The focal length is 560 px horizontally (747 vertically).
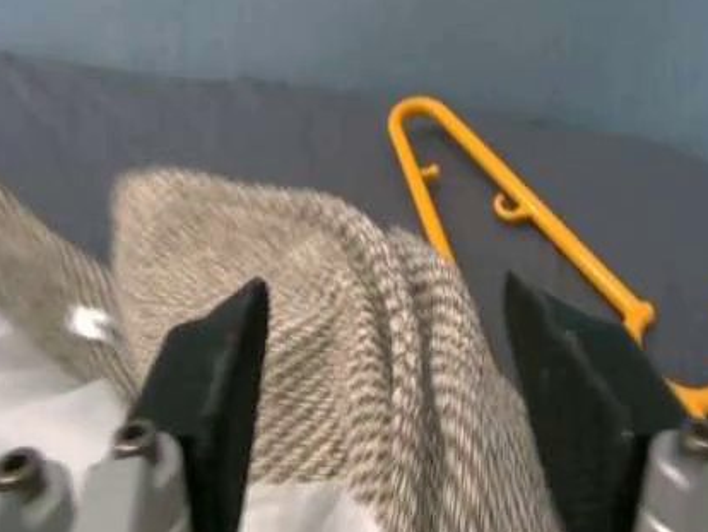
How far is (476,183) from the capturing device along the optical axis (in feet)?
1.312

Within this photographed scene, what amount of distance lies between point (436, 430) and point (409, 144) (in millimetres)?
285

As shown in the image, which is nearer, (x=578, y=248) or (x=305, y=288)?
(x=305, y=288)

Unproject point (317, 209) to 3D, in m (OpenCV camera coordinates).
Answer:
(-0.016, -0.017, 0.233)

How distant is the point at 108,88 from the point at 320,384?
391mm

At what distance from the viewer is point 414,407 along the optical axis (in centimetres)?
16.4

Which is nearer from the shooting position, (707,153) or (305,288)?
(305,288)

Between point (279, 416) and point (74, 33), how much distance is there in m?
0.479

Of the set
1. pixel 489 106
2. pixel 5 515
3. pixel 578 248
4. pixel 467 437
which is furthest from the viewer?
pixel 489 106

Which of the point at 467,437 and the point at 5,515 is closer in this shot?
the point at 5,515

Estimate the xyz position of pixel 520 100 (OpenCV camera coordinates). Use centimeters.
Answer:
(14.1, -10.5, 48.2)

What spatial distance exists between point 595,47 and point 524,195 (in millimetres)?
143

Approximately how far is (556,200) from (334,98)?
19.4 centimetres

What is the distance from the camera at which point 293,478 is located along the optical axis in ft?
0.640

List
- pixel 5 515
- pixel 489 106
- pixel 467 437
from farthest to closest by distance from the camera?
1. pixel 489 106
2. pixel 467 437
3. pixel 5 515

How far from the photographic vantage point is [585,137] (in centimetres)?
44.2

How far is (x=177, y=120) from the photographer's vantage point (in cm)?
45.9

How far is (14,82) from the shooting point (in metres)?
0.502

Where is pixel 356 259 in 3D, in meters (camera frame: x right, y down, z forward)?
(0.001, -0.002, 0.210)

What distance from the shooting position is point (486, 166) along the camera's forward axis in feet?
1.308

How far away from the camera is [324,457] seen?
197 mm

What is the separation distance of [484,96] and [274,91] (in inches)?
7.10

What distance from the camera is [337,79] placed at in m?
0.512
